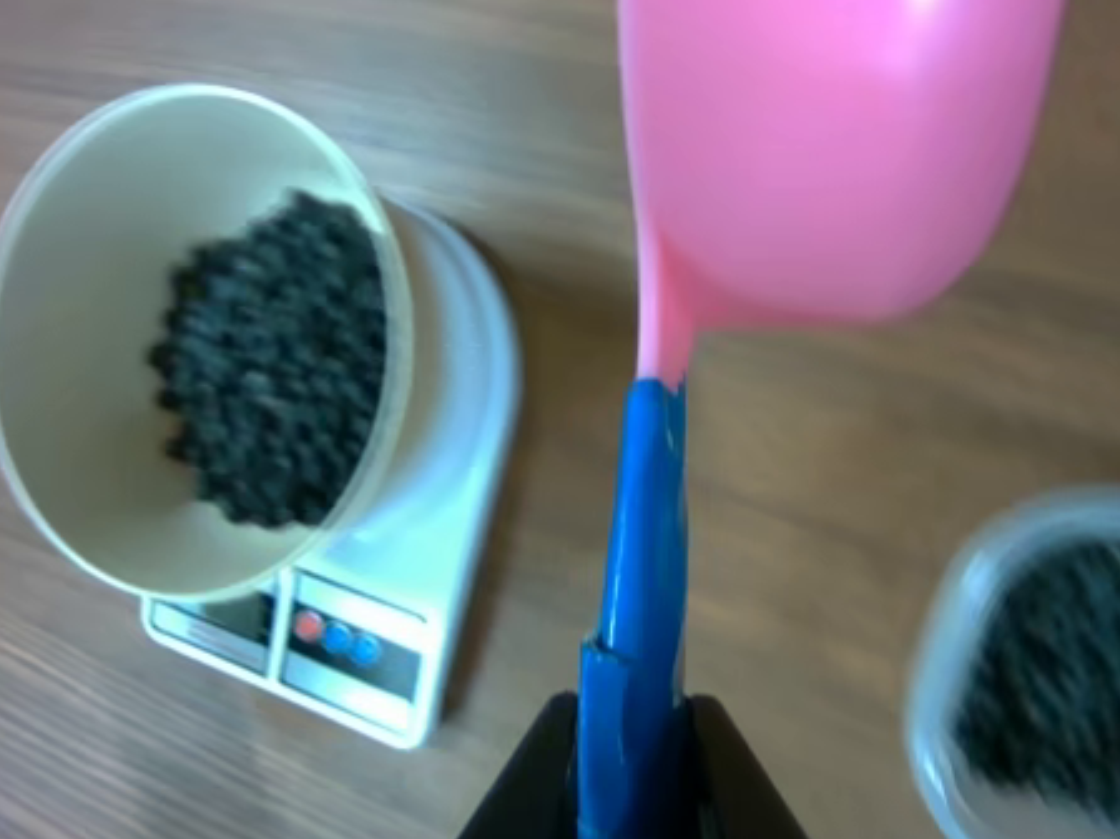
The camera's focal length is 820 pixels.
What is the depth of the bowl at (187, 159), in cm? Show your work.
Actual span: about 16.7 cm
Edge pixels: (170, 599), (217, 86)
Span in pixels = sqrt((217 - 170)^2 + (599 - 86)^2) = 515 px
Distance from the camera = focal length * actual span / span in pixels = 820 * 16.7 / 515 = 26.6 cm
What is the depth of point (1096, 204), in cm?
28.6
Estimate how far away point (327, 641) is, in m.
0.34
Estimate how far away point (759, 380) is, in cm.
31.7
